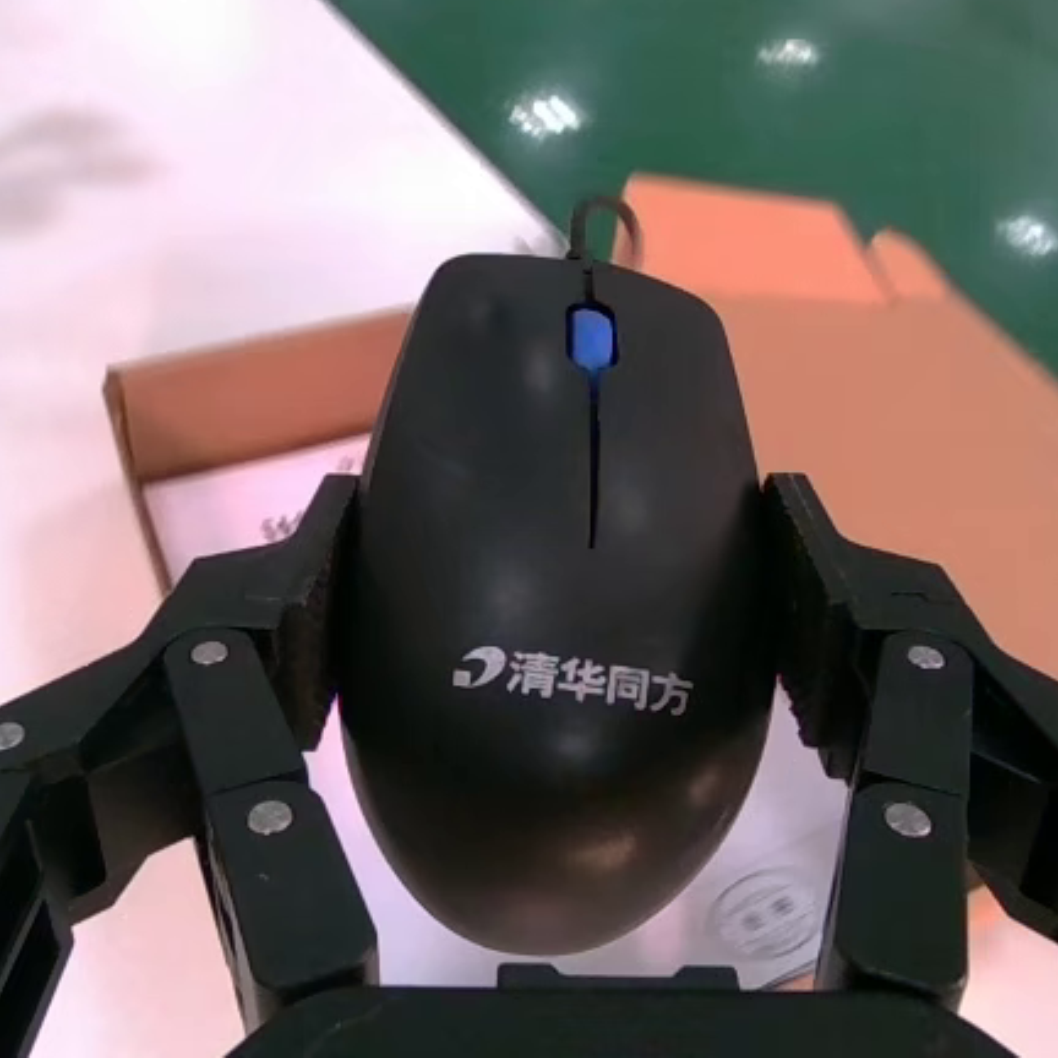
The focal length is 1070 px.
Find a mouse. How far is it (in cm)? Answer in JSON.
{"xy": [554, 620], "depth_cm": 12.6}
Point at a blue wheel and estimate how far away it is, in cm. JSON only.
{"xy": [586, 339], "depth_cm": 14.8}
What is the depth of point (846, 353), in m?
0.425
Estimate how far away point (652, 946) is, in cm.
28.5
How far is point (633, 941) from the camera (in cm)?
28.6
